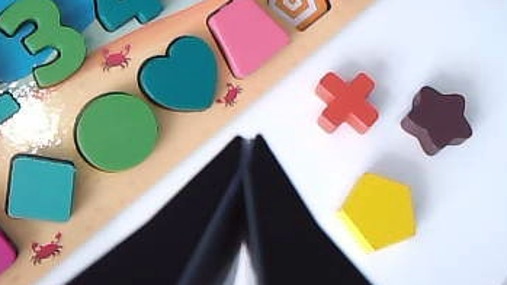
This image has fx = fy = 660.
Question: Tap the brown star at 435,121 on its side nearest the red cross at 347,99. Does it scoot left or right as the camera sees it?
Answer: right

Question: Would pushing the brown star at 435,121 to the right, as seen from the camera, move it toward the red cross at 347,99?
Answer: no

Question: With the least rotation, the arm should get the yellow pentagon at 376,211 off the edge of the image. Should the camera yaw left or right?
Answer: left

